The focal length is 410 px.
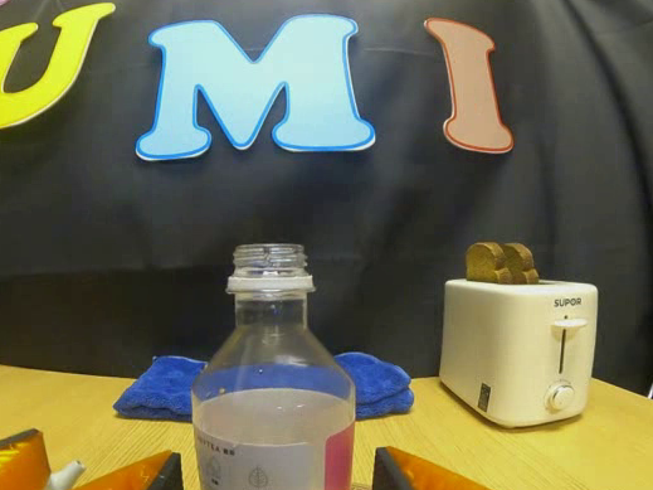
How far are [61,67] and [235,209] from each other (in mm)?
466

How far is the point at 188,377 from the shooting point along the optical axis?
0.482 m

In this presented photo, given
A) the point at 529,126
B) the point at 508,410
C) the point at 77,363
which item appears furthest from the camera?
the point at 529,126

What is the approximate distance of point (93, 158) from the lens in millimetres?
554

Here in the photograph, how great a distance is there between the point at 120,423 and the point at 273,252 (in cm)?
38.5

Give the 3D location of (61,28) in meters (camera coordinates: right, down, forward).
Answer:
(-0.499, -0.518, 0.559)

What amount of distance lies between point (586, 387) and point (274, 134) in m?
0.574

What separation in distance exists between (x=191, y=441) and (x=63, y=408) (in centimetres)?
20.2

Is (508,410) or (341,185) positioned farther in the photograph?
(341,185)

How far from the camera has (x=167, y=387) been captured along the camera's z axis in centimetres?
43.3

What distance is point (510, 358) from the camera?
369 mm

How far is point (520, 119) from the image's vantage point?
676mm

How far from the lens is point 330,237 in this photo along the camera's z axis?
0.598m

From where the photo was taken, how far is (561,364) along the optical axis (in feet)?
1.154

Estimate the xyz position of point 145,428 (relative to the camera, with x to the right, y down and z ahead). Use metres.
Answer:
(-0.196, 0.228, 0.364)

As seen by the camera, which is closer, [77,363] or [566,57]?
[77,363]

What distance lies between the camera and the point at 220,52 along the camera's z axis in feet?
1.944
